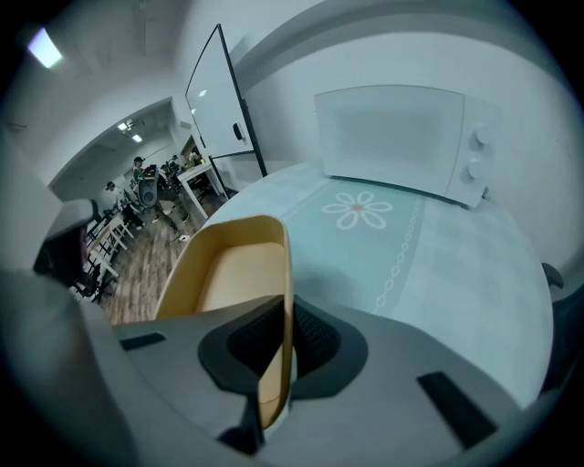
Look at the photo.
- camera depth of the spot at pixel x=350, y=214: 0.286 metres
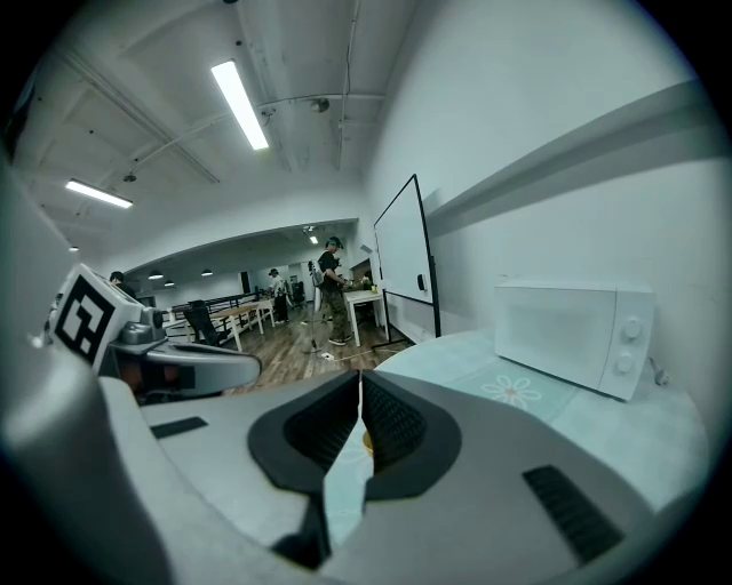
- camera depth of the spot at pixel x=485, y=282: 0.964 metres
